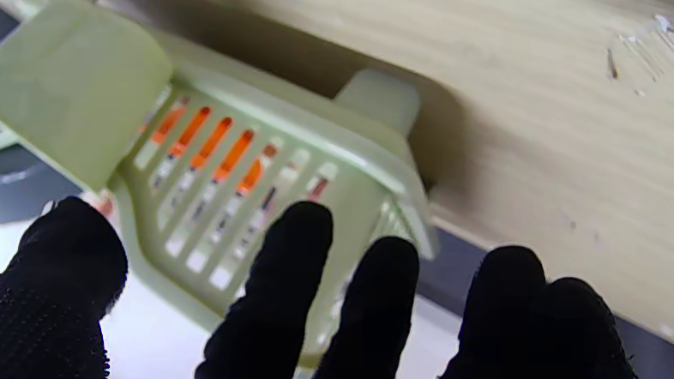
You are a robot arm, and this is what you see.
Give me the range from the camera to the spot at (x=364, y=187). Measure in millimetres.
Approximately 287 millimetres.

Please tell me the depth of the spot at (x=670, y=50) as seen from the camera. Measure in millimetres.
Approximately 180 millimetres.

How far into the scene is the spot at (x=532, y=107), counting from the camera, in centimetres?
Approximately 25.9 centimetres.

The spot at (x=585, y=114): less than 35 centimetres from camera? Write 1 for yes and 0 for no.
1

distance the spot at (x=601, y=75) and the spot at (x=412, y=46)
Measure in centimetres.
Approximately 9.5 centimetres.

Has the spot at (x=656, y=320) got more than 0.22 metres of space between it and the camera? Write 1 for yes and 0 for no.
1

